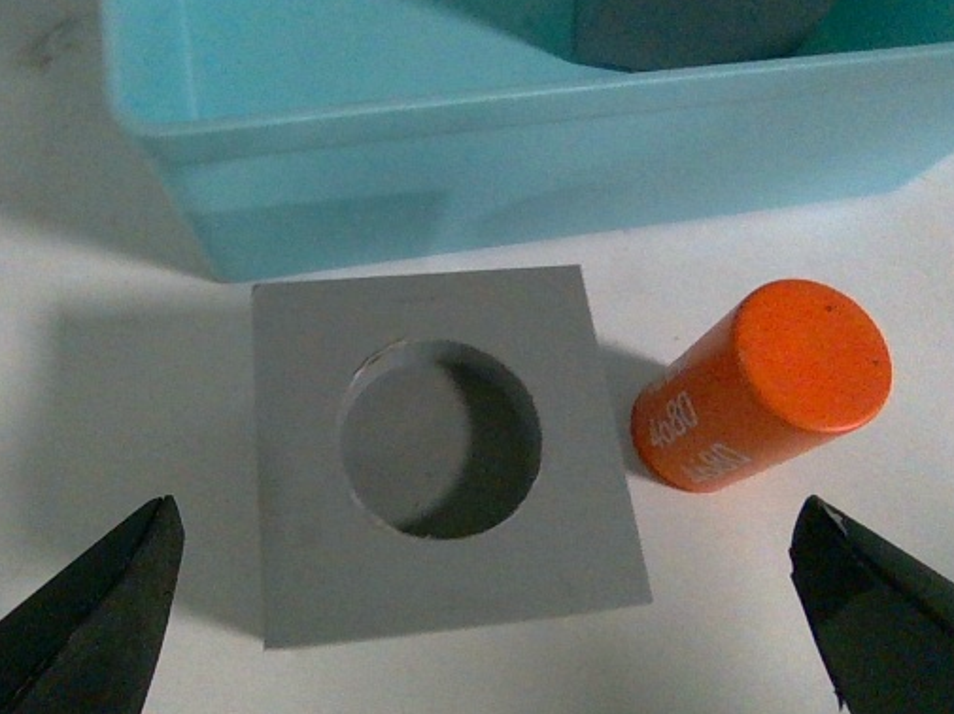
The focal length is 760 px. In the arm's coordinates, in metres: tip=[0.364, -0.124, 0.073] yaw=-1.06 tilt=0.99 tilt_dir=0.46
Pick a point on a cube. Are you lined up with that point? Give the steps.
Cube: pixel (442, 452)
Going straight down, the gripper lands at: (407, 593)
Gap right in the picture: about 0.010 m
Gap up in the picture: about 0.039 m
Picture right, in the arm's axes = (cos(yaw), sin(yaw)) = (cos(-1.06), sin(-1.06)) = (0.489, -0.872)
Picture up, in the arm's axes = (-sin(yaw), cos(yaw)) = (0.872, 0.489)
Move = gap right * picture right + gap up * picture up = 0.010 * (0.489, -0.872) + 0.039 * (0.872, 0.489) = (0.039, 0.010) m
Target = tip + move = (0.364, -0.124) + (0.039, 0.010) = (0.403, -0.114) m
Length of the move = sqrt(0.039^2 + 0.010^2) = 0.040 m
Lined up (within 0.02 m)? 0.040 >= 0.02, so no
